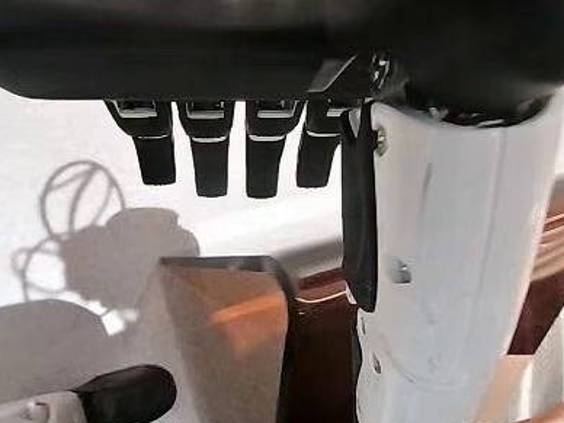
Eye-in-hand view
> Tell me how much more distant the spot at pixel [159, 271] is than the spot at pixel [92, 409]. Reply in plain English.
My estimate is 111 mm.
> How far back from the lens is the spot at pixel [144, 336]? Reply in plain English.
About 554 mm from the camera.
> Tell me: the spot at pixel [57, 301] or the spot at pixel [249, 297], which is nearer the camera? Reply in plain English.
Should be the spot at pixel [57, 301].
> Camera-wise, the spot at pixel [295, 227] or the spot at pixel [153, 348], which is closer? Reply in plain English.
The spot at pixel [153, 348] is in front.
